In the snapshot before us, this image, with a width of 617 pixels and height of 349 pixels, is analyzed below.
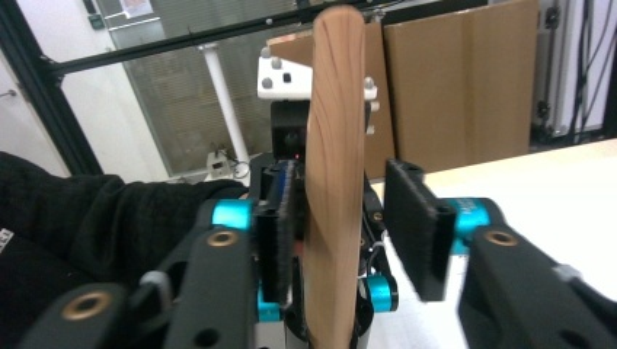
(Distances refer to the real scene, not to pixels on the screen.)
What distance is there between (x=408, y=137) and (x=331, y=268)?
72.42 inches

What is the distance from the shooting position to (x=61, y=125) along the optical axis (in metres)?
1.004

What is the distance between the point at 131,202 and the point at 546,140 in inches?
90.76

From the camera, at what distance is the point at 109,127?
8.020 ft

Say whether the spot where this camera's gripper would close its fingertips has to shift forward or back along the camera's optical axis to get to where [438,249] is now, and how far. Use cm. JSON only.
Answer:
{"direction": "back", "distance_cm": 3.8}

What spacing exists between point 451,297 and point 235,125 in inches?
78.16

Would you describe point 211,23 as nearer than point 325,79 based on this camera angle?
No

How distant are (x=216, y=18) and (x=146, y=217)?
2.306 meters

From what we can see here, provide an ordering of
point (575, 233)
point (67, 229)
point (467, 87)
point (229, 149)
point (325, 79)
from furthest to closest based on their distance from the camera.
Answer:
1. point (229, 149)
2. point (467, 87)
3. point (575, 233)
4. point (67, 229)
5. point (325, 79)

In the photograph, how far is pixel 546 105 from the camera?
1.897 meters

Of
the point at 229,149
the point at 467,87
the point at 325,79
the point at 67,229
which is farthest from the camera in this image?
the point at 229,149

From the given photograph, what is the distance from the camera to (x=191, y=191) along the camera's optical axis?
357 mm

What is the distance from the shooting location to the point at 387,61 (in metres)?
1.791

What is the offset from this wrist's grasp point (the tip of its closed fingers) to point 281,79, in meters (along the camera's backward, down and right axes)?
(-0.080, -0.064, -0.025)

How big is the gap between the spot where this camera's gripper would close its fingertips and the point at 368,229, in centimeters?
6.4

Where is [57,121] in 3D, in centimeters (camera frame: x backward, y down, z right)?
(-99.6, -16.7, -79.7)

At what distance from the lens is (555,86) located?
1.806 metres

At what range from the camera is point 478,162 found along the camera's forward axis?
1900 mm

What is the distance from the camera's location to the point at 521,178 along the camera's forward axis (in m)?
0.515

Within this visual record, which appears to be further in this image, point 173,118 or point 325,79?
point 173,118

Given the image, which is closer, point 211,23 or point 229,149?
point 211,23

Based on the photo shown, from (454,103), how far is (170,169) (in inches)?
84.88

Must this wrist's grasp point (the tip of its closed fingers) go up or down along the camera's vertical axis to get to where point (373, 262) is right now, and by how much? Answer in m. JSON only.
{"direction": "down", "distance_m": 0.039}

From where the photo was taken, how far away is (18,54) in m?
0.900

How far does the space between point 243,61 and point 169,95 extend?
61.9 centimetres

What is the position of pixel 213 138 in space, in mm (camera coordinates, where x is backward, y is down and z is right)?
(-2525, -280, -760)

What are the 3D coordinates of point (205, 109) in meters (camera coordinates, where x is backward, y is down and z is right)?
(-2.441, -0.496, -0.792)
